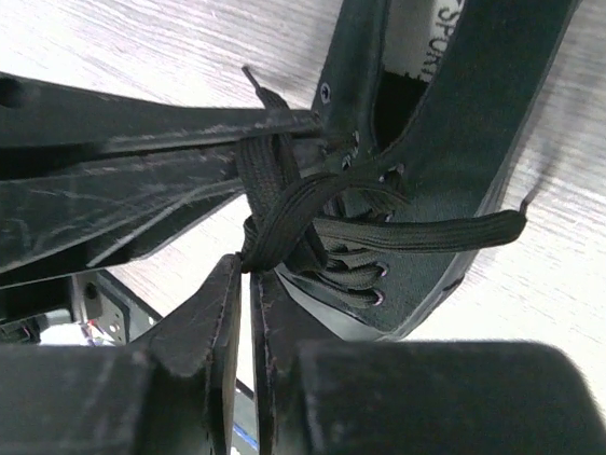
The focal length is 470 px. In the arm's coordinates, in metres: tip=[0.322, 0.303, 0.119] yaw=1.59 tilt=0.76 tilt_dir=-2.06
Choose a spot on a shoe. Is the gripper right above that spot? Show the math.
Shoe: pixel (450, 35)
Where the gripper would land: (390, 157)
Error right in the image: about 0.036 m
Error up in the image: about 0.067 m
Image right, in the arm's axes = (cos(yaw), sin(yaw)) = (cos(1.59), sin(1.59)) = (-0.019, 1.000)
Image up, in the arm's axes = (-sin(yaw), cos(yaw)) = (-1.000, -0.019)
Move = error right * image right + error up * image up = 0.036 * (-0.019, 1.000) + 0.067 * (-1.000, -0.019) = (-0.068, 0.035) m
New position = tip + move = (0.322, 0.303) + (-0.068, 0.035) = (0.254, 0.338) m
Length of the move = sqrt((-0.068)^2 + 0.035^2) = 0.076 m
Lined up (within 0.02 m)? 0.076 >= 0.02, so no
